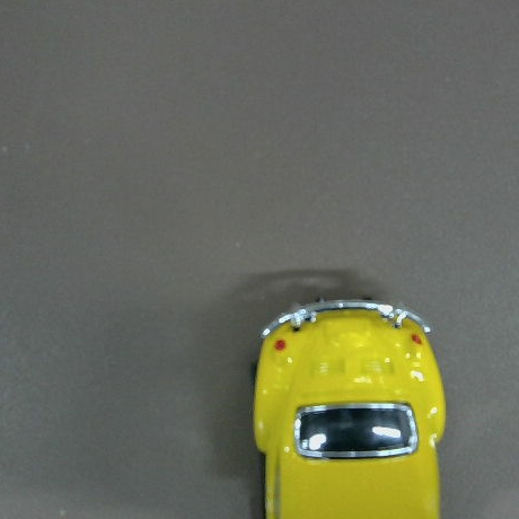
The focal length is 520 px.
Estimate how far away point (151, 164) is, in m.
0.14
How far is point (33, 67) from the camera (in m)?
0.13
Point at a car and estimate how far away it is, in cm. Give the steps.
Position in the image: (351, 398)
Opposite edges: (254, 418), (445, 418)
Apparent span = 445 - 254 = 191 px
Physical span: about 4.4 cm
Distance from the camera = focal length * physical span / apparent span = 520 * 4.4 / 191 = 12.0 cm
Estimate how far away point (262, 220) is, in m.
0.14
